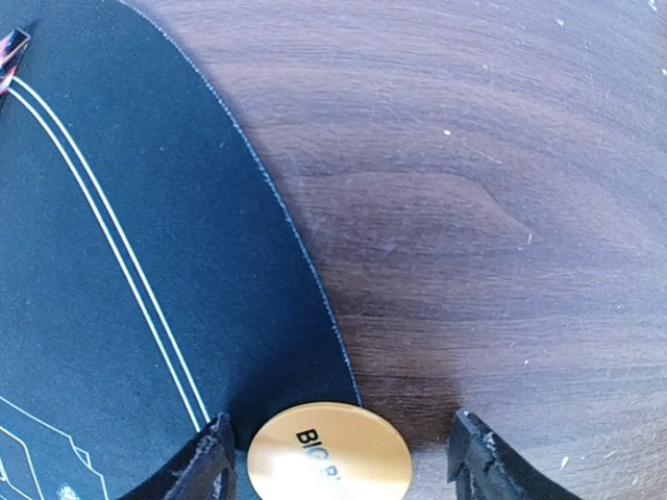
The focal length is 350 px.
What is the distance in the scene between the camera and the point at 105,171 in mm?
92

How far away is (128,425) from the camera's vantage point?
9.6cm

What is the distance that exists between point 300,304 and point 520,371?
0.07 m

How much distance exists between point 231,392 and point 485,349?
0.241 ft

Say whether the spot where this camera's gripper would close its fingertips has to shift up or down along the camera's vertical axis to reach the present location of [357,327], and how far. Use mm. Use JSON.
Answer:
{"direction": "up", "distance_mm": 33}

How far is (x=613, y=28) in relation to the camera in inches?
3.35

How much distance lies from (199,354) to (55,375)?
0.07 meters

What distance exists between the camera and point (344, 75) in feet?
0.30

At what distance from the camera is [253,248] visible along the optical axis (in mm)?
91

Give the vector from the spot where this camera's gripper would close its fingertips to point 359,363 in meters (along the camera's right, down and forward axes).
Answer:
(0.004, -0.023, 0.002)

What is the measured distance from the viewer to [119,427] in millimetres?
96

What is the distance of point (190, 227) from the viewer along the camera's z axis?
3.60 inches

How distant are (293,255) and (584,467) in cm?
13.2

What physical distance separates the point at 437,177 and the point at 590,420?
0.330ft

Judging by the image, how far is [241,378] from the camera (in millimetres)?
93

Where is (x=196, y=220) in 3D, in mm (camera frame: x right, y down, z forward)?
(-39, -7, 91)

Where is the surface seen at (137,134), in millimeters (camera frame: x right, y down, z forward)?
(-61, -34, 91)

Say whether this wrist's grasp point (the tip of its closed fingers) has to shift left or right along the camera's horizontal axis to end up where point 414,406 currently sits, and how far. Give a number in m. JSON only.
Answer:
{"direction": "right", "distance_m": 0.020}

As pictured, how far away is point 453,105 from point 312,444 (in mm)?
101

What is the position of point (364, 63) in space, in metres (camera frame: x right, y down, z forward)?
(0.007, -0.052, 0.090)

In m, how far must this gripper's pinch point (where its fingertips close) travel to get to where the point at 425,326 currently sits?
0.04

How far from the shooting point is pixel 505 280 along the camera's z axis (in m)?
0.09
